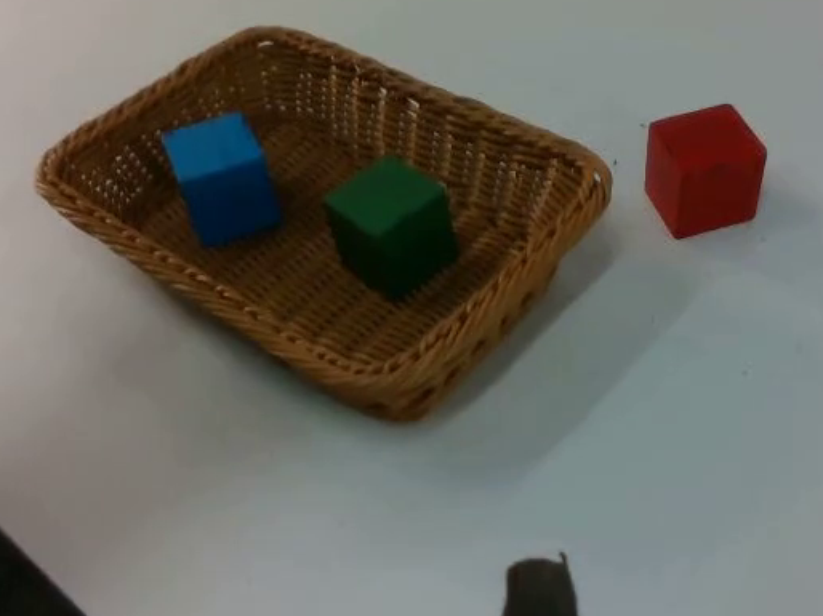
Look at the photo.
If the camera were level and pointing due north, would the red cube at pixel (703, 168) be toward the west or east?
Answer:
East.
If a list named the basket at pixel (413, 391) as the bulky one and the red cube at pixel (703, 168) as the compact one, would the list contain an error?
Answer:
No.
